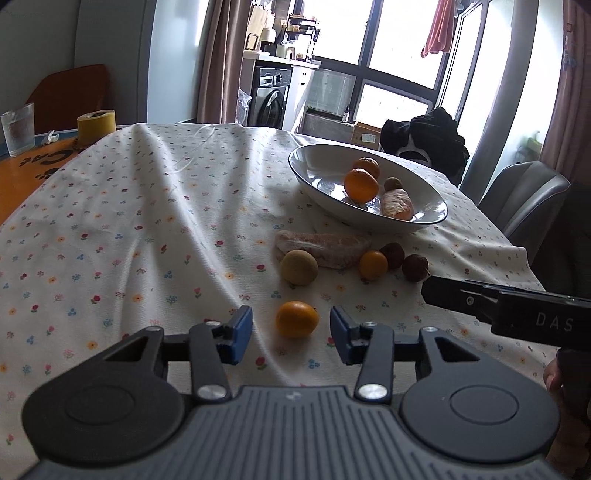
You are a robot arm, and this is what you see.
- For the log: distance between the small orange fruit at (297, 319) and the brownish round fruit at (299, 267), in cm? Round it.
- Around 5 cm.
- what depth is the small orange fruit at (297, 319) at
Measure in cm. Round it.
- Around 16 cm.
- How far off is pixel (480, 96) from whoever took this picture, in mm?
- Around 1236 mm.
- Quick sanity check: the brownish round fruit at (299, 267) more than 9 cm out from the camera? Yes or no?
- Yes.
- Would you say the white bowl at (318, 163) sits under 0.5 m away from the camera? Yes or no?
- Yes.
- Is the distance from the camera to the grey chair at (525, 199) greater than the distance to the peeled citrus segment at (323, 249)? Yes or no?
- Yes.
